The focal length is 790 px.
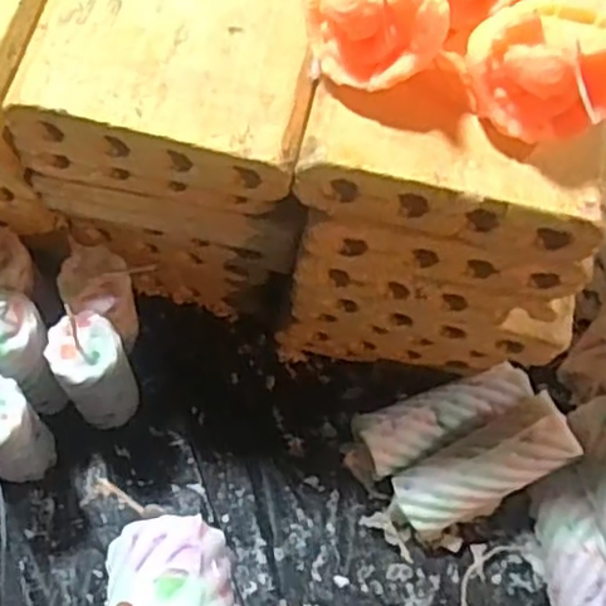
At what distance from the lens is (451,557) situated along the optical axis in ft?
2.084

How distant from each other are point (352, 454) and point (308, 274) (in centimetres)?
19.3

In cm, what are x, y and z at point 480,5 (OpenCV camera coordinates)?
(9.3, -15.8, 43.8)

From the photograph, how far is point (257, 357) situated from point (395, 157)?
31.0 centimetres

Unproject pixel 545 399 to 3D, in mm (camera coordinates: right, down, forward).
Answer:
(180, 73, 617)

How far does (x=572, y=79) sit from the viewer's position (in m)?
0.383

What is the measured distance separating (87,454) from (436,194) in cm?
37.8

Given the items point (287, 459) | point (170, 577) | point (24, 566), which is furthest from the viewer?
point (287, 459)

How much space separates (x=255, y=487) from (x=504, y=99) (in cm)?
37.0

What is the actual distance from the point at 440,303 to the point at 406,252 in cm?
6.0

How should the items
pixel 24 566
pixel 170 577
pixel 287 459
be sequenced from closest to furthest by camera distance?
pixel 170 577 < pixel 24 566 < pixel 287 459

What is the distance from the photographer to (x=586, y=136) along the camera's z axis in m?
0.421

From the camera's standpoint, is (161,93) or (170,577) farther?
(161,93)

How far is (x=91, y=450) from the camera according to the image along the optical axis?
64.2 cm

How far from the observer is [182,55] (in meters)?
0.433

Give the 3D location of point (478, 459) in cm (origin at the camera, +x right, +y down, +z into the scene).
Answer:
(12.8, 11.6, 59.8)

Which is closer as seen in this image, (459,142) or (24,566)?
(459,142)

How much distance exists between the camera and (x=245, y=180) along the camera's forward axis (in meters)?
0.444

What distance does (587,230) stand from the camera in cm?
42.2

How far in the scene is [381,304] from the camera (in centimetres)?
53.7

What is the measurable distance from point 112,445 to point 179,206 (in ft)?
0.798

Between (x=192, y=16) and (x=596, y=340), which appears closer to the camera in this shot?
(x=192, y=16)

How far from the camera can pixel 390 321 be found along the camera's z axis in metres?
0.565
